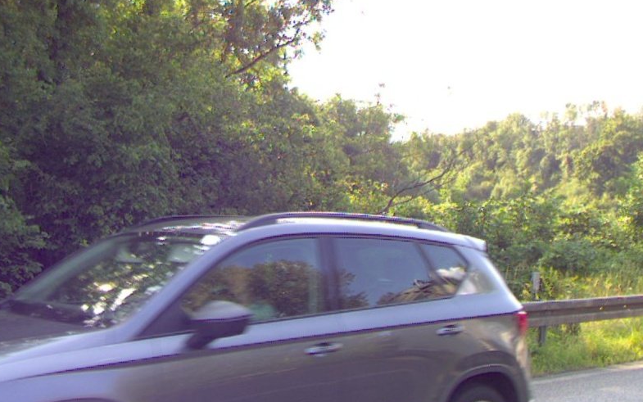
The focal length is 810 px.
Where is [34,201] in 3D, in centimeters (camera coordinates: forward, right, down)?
(1487, -550, 0)

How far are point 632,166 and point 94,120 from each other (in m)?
13.6

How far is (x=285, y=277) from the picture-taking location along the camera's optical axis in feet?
19.0

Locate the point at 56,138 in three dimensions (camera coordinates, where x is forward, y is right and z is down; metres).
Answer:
(15.40, -5.24, -1.21)

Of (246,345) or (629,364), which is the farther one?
(629,364)

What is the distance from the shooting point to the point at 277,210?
18.2m

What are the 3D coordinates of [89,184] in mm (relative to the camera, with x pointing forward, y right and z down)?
(16587, -4913, -342)

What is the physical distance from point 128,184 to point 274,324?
10.9 meters

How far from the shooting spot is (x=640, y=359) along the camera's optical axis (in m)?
10.9

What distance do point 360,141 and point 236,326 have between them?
76.0ft

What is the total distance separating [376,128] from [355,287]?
21.7m

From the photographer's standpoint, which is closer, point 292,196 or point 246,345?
point 246,345

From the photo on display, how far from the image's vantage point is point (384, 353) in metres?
4.23

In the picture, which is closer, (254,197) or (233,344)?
(233,344)

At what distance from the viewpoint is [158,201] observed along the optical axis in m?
14.1

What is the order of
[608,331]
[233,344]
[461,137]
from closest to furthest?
[233,344] < [608,331] < [461,137]

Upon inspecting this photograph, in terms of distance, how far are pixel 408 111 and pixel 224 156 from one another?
9165mm

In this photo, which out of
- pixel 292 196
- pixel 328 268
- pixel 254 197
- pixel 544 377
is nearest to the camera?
pixel 328 268

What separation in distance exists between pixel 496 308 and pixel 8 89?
1170 cm

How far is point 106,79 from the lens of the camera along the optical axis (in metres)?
14.2

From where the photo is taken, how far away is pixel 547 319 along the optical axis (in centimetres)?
523

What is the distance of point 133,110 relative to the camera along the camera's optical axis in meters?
14.9

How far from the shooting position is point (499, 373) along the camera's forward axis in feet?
16.5
